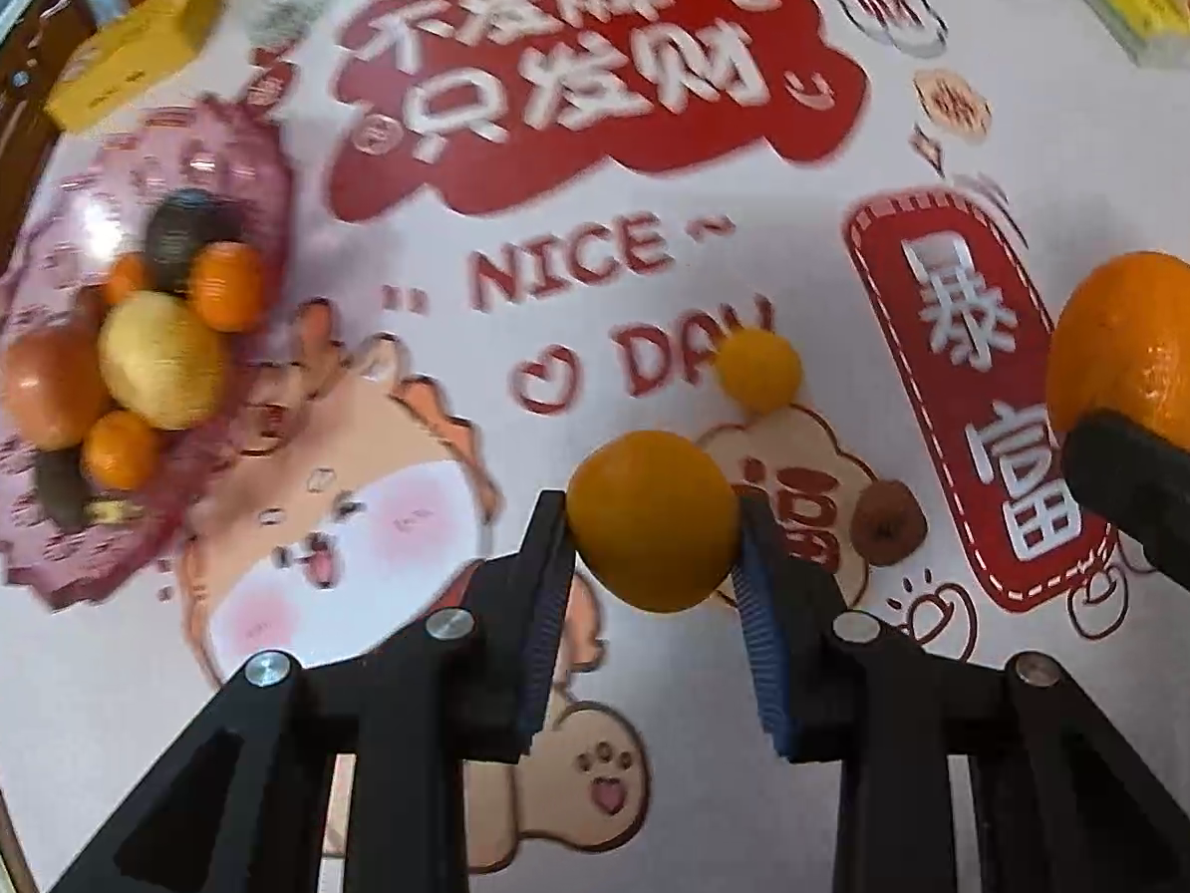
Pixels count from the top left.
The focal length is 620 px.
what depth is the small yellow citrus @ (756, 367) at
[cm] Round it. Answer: 23 centimetres.
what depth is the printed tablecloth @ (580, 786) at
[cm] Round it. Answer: 19 centimetres.
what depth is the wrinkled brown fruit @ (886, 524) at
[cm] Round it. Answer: 20 centimetres.
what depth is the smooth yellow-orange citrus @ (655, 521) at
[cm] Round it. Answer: 11 centimetres.
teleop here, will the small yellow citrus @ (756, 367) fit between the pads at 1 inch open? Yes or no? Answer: No.
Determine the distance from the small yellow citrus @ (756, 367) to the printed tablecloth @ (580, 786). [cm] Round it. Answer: 18 centimetres.
